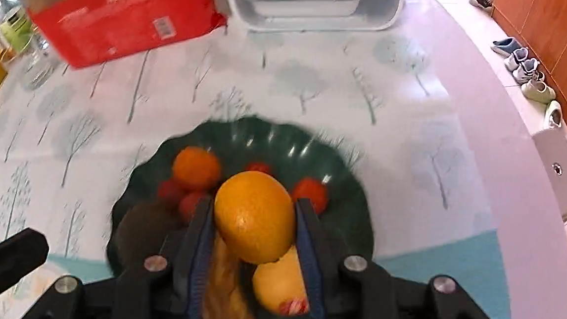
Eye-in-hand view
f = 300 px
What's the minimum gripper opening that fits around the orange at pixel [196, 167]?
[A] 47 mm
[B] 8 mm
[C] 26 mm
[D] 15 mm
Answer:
A
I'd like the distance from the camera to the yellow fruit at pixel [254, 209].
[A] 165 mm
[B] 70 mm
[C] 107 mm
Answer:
C
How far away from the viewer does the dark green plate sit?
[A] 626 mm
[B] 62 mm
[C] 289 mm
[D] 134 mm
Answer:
C
